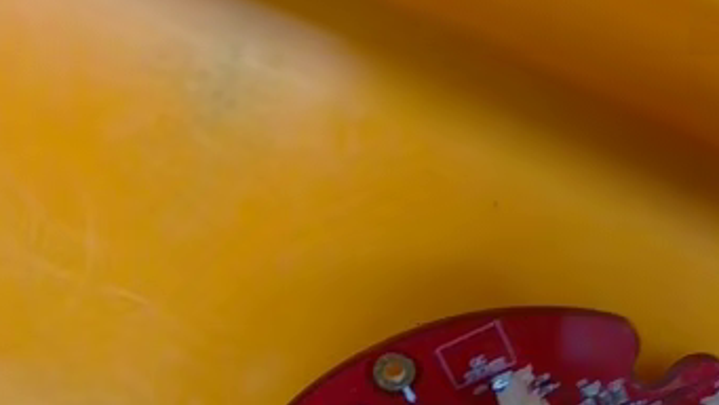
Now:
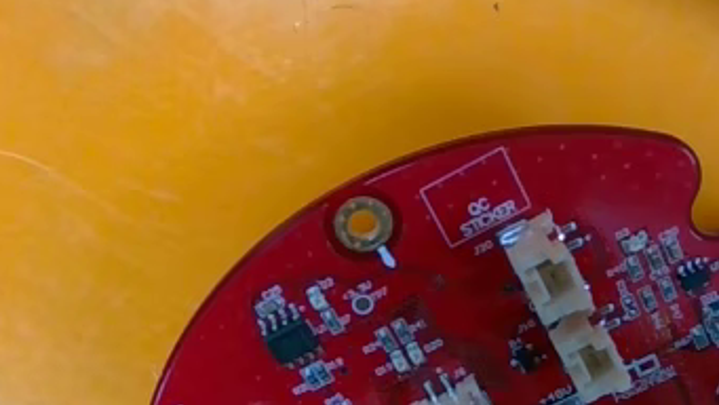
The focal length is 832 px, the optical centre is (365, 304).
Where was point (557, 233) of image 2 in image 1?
[534, 383]
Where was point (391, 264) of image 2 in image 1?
[412, 399]
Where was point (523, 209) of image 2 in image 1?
[510, 364]
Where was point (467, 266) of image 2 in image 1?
[467, 402]
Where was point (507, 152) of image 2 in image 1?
[500, 324]
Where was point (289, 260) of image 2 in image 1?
[338, 394]
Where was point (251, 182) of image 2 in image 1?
[306, 322]
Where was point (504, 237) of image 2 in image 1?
[496, 383]
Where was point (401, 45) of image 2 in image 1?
[424, 228]
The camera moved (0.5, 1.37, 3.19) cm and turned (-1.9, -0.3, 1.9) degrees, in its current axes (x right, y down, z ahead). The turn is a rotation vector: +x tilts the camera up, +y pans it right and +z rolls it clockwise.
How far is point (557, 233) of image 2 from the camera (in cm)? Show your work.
Match in image 1: (534, 383)
Lens distortion: small
Corrected for the turn = (534, 383) rotated by (1.9, 0.3, -1.9) degrees = (540, 350)
Shift in y = 350 - 233 = 117 px
Pixels from centre = 350 - 304 = 46 px
Depth = (focal length × move down - pixels from centre × move ahead) / shift = (832 × 1.37 - 46 × 3.19) / 117 = (1139.84 - 146.74) / 117 = 993.1 / 117 = 8.5 cm
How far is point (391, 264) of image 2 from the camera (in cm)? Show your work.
Match in image 1: (412, 399)
Lens distortion: small
Corrected for the turn = (412, 399) rotated by (1.9, 0.3, -1.9) degrees = (419, 370)
Shift in y = 370 - 264 = 106 px
Pixels from centre = 370 - 304 = 66 px
Depth = (focal length × move down - pixels from centre × move ahead) / shift = (832 × 1.37 - 66 × 3.19) / 106 = (1139.84 - 210.54) / 106 = 929.3 / 106 = 8.8 cm
